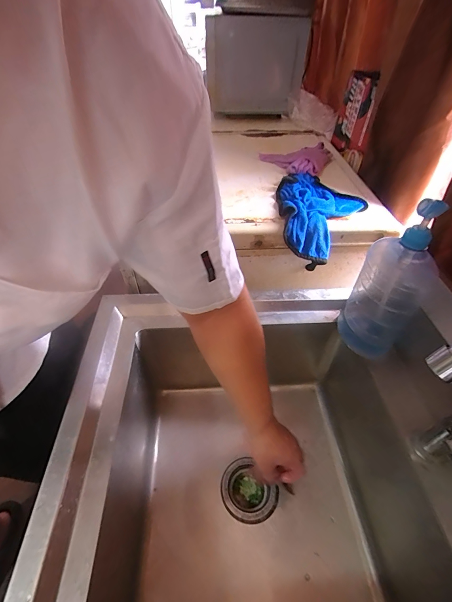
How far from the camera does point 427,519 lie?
0.407 meters

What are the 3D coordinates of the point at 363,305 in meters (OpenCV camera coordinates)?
(0.234, 0.007, 0.508)

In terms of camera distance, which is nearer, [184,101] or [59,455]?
[184,101]

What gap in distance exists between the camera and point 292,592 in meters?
0.507

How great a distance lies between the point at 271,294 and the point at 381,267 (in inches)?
8.91

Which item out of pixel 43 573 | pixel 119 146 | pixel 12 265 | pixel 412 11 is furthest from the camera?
pixel 412 11

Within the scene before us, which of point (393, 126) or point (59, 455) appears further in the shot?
point (393, 126)

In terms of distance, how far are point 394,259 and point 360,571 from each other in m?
0.534

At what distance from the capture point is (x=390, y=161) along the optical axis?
0.690 m

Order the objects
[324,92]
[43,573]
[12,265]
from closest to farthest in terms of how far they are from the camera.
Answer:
1. [12,265]
2. [43,573]
3. [324,92]

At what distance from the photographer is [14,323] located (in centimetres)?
26.2

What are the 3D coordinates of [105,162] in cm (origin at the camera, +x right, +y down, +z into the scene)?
(-7.6, -8.8, 19.0)

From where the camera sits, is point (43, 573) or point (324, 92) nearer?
point (43, 573)

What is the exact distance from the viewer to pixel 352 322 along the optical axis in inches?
21.38

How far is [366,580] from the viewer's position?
0.508 meters

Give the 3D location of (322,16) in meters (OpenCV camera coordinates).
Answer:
(0.346, -1.020, 1.075)

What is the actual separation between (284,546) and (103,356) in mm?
480

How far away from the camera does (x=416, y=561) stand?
438 mm

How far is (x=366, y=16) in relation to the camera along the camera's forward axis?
0.910m

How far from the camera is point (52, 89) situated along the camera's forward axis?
0.520 ft

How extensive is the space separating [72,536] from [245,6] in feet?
4.621

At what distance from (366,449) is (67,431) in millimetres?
527

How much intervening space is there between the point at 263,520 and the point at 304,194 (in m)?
0.653
